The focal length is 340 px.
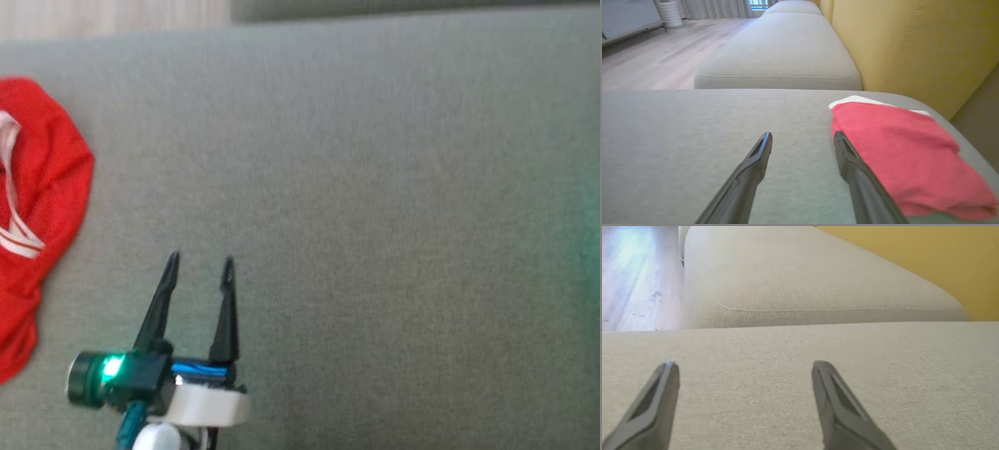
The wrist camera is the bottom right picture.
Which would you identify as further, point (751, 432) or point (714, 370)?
point (714, 370)

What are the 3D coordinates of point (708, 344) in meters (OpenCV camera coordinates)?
(-0.100, 0.007, 0.355)

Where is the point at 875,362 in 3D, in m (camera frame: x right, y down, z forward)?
(0.074, 0.024, 0.356)

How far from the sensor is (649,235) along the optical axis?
272.8 cm

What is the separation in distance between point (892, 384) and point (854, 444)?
0.250 meters

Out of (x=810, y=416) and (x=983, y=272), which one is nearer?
(x=810, y=416)

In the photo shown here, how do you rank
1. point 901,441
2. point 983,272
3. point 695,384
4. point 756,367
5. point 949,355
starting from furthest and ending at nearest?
point 983,272 > point 949,355 > point 756,367 > point 695,384 > point 901,441

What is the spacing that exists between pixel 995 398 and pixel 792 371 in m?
0.178

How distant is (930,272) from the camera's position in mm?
921

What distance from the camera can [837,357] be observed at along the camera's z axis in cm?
35.8

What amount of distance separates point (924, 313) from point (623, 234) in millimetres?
2760

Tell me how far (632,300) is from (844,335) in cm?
128.7

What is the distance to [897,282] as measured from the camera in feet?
2.508

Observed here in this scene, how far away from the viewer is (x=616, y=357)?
1.009 feet

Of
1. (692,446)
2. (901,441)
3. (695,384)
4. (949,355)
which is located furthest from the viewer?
(949,355)

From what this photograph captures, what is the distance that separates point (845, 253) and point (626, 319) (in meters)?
0.867

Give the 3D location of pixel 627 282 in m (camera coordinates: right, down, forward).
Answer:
(-0.880, -0.283, 1.607)

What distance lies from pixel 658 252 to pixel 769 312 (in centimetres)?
198.6

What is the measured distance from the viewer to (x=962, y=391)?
327 mm

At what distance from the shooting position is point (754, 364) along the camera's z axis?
1.053 feet

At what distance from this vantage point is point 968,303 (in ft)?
2.648

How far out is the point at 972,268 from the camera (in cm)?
80.3

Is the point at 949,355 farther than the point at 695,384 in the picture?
Yes
